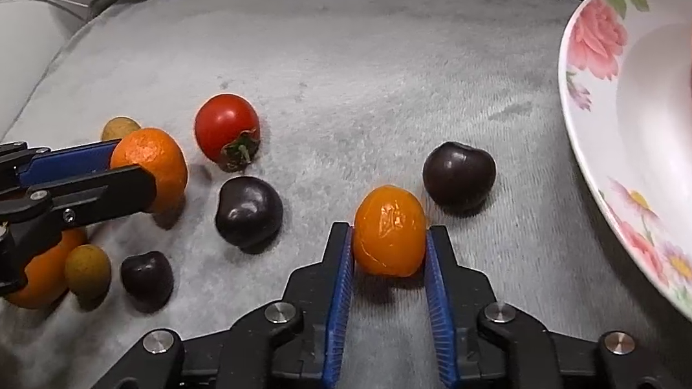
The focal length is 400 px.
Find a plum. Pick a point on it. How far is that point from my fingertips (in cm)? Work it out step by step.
Where the fingertips would meet: pixel (386, 245), depth ≈ 12.9 cm
Plum: pixel (458, 178), depth ≈ 12.9 cm
Ahead = object depth - fingertip depth = 12.9 - 12.9 = 0.0 cm
Right of the fingertips ≈ 2.4 cm
Down from the fingertips ≈ -2.3 cm
Straight-line distance = √(ahead² + right² + down²) = √(0.0² + 2.4² + (-2.3)²) = 3.3 cm
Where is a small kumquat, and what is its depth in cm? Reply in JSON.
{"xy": [389, 240], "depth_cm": 11.2}
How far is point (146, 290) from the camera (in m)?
0.132
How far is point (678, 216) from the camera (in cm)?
10.5
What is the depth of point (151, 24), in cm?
29.4
